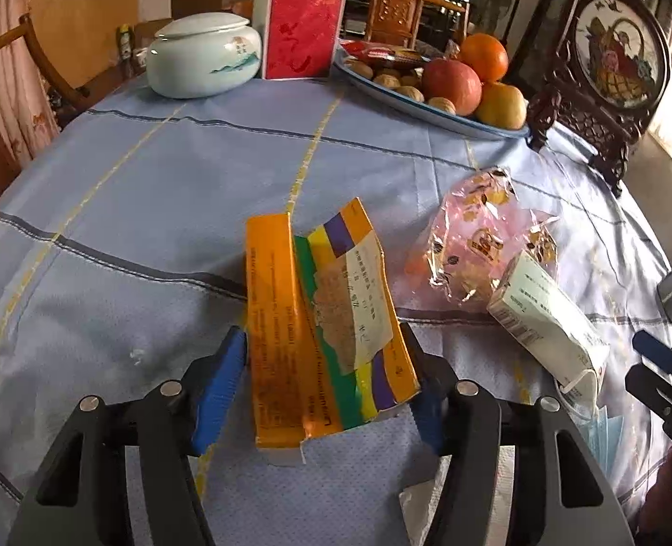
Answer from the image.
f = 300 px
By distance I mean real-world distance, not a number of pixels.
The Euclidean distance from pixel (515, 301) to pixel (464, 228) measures 5.0 centimetres.
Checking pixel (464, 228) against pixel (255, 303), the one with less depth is pixel (255, 303).
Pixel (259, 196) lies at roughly 18.4 centimetres from the camera.
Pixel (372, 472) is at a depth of 10.5 centimetres.
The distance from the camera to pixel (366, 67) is 31.3 centimetres.
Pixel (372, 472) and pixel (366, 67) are 40.5 centimetres apart.
